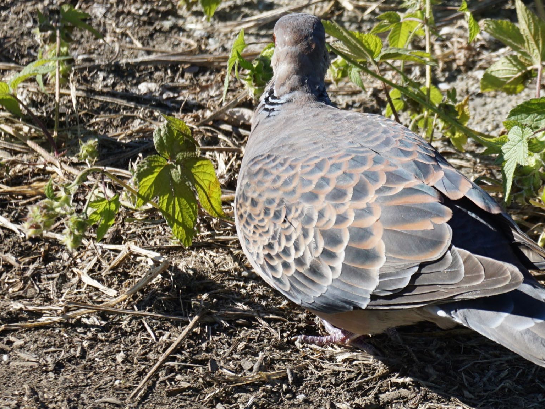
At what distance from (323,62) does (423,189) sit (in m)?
1.43

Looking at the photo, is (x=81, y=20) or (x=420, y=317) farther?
(x=81, y=20)

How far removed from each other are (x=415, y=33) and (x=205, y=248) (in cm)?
263

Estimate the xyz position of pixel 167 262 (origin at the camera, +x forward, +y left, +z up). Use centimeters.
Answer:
(378, 59, -33)

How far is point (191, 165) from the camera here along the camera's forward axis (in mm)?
3681

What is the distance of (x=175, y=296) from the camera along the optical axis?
3722 millimetres

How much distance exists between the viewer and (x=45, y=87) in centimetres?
501

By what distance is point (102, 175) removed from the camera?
3953 millimetres

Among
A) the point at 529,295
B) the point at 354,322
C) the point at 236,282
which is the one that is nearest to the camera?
the point at 529,295

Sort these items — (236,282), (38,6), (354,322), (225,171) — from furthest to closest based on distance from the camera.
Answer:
(38,6), (225,171), (236,282), (354,322)

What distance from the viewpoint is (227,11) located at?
593 cm

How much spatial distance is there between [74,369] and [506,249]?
2115mm

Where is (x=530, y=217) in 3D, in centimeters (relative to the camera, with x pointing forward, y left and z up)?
(425, -168, -8)

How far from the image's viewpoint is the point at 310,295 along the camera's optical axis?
3.19 metres

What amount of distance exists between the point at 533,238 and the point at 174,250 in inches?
88.2

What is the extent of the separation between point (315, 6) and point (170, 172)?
116 inches

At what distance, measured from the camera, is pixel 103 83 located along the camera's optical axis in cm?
513

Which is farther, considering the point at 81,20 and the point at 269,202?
the point at 81,20

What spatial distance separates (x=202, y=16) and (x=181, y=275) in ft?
9.56

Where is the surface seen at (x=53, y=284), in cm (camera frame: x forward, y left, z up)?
(378, 122, -45)

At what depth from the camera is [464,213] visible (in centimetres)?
301

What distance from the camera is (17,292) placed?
371cm

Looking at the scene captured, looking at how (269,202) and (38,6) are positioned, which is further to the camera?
(38,6)
